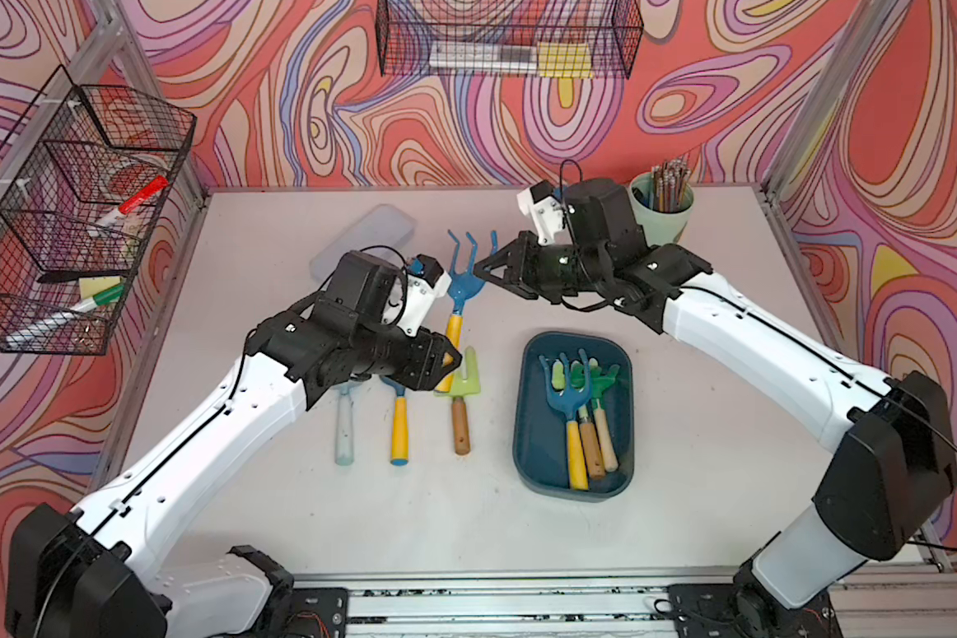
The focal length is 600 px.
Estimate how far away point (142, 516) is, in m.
0.420
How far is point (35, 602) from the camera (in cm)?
40.8
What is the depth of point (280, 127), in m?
1.155
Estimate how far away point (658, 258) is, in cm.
60.6
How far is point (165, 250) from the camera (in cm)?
115.8
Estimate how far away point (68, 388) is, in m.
0.867
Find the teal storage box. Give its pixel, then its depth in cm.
(540, 457), 87.0 cm
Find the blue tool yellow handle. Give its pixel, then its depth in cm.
(569, 400), 92.6 cm
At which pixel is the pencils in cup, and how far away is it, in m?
(669, 179), 0.995 m
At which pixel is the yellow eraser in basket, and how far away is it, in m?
(575, 54), 0.927 m
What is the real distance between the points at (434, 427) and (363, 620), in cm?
26.2
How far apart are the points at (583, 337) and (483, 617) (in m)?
0.410
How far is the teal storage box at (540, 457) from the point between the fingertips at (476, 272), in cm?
29.7
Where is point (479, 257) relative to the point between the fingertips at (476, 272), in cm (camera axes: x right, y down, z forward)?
0.4, -2.0, 0.5
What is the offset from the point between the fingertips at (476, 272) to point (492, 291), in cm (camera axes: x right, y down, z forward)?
2.0, 2.2, -2.8
